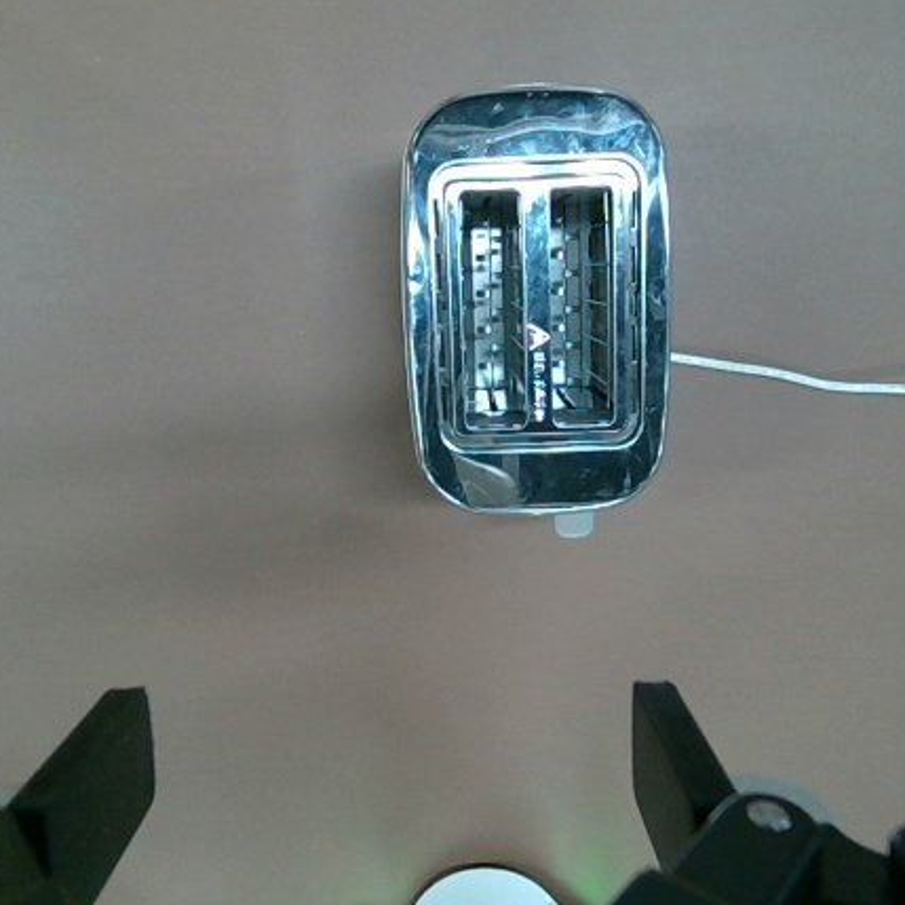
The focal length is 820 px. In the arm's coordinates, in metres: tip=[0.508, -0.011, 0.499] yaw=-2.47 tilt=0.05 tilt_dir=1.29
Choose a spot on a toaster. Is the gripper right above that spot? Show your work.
Toaster: pixel (538, 332)
Going straight down, the gripper lands at: (446, 421)
Offset right in the picture ≈ 0.056 m
Offset up in the picture ≈ 0.051 m
Picture right, in the arm's axes = (cos(yaw), sin(yaw)) = (cos(-2.47), sin(-2.47)) = (-0.783, -0.622)
Picture up, in the arm's axes = (-sin(yaw), cos(yaw)) = (0.622, -0.783)
Move = offset right × picture right + offset up × picture up = 0.056 × (-0.783, -0.622) + 0.051 × (0.622, -0.783) = (-0.012, -0.075) m
New position = tip + move = (0.508, -0.011) + (-0.012, -0.075) = (0.496, -0.086) m
Length of the move = √((-0.012)² + (-0.075)²) = 0.076 m
Lined up (within 0.02 m)? 0.076 ≥ 0.02, so no
